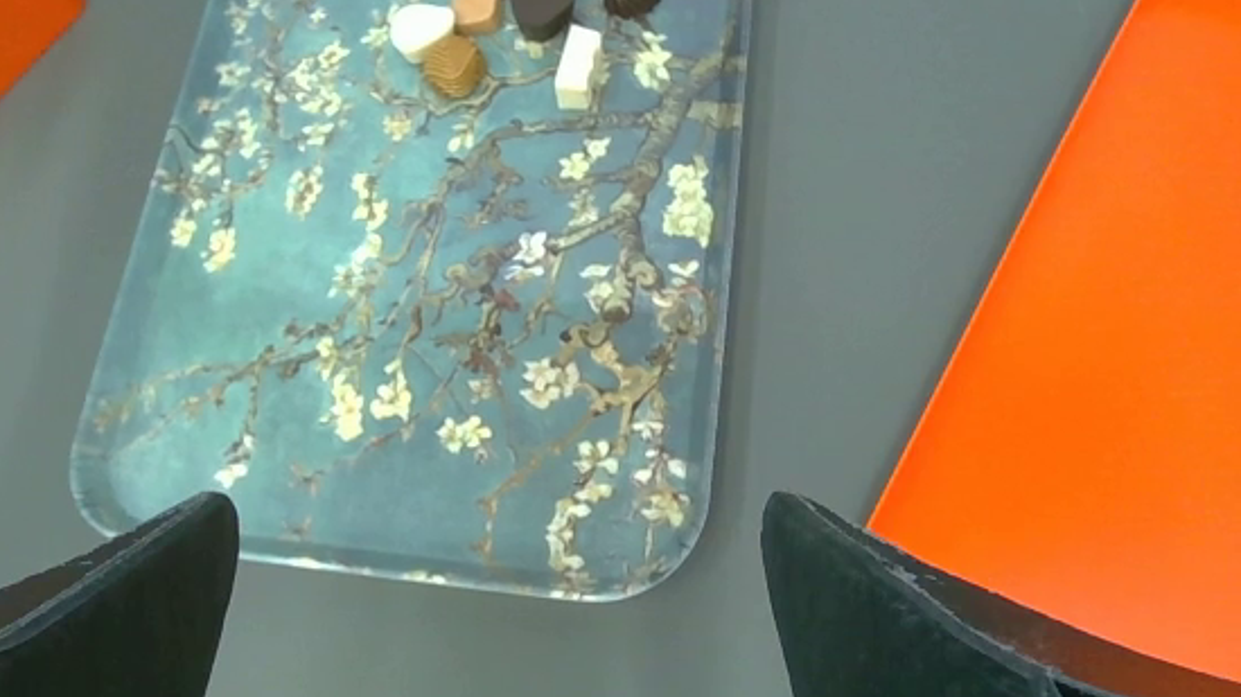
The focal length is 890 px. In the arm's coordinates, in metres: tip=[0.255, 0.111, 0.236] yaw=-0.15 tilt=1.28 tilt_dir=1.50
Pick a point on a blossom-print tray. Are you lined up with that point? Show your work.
Blossom-print tray: pixel (420, 321)
Spot straight below the gripper: (653, 654)
Offset right in the picture ≈ -0.099 m
Offset up in the picture ≈ 0.154 m
Picture right, in the arm's axes = (cos(yaw), sin(yaw)) = (cos(-0.15), sin(-0.15)) = (0.989, -0.149)
Picture up, in the arm's axes = (-sin(yaw), cos(yaw)) = (0.149, 0.989)
Move = offset right * picture right + offset up * picture up = -0.099 * (0.989, -0.149) + 0.154 * (0.149, 0.989) = (-0.075, 0.167) m
New position = tip + move = (0.255, 0.111) + (-0.075, 0.167) = (0.180, 0.278) m
Distance to move = sqrt((-0.075)^2 + 0.167^2) = 0.183 m
Lined up (within 0.02 m)? 0.183 >= 0.02, so no
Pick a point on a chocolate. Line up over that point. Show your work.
Chocolate: pixel (542, 1)
Spot straight below the gripper: (653, 654)
Offset right in the picture ≈ -0.034 m
Offset up in the picture ≈ 0.316 m
Picture right, in the arm's axes = (cos(yaw), sin(yaw)) = (cos(-0.15), sin(-0.15)) = (0.989, -0.149)
Picture up, in the arm's axes = (-sin(yaw), cos(yaw)) = (0.149, 0.989)
Move = offset right * picture right + offset up * picture up = -0.034 * (0.989, -0.149) + 0.316 * (0.149, 0.989) = (0.013, 0.318) m
New position = tip + move = (0.255, 0.111) + (0.013, 0.318) = (0.268, 0.429) m
Distance to move = sqrt(0.013^2 + 0.318^2) = 0.318 m
Lined up before moving (within 0.02 m)? 0.318 >= 0.02, so no
